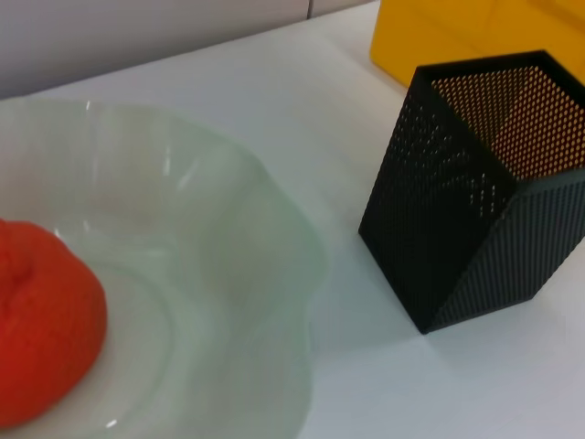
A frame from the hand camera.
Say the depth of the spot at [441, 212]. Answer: about 9.5 in
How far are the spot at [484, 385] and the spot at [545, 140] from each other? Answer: about 4.7 in
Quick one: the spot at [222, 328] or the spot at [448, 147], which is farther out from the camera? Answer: the spot at [222, 328]
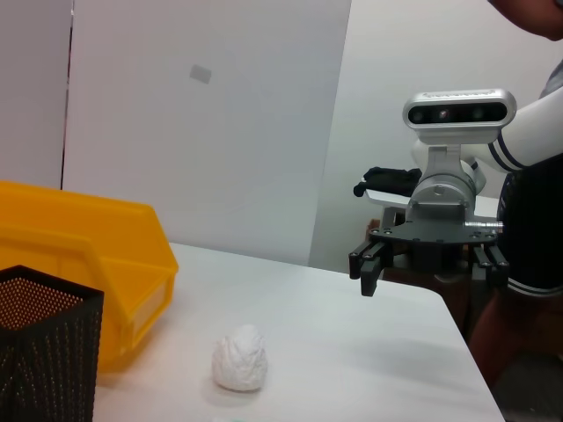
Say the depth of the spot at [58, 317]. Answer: about 12.0 in
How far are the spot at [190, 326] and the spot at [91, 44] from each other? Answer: about 18.9 in
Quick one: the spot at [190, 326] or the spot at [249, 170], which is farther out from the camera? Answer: the spot at [249, 170]
